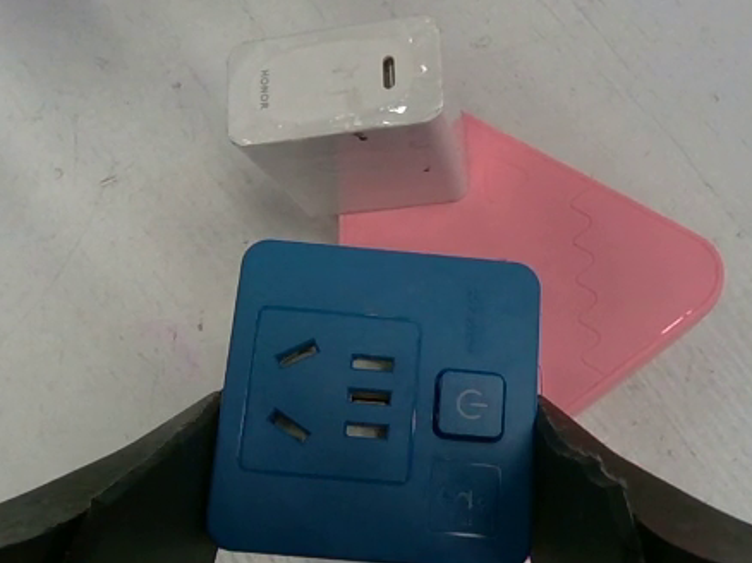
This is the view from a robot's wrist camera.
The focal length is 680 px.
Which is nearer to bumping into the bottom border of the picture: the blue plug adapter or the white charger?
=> The blue plug adapter.
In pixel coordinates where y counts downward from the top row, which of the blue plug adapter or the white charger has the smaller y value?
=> The white charger.
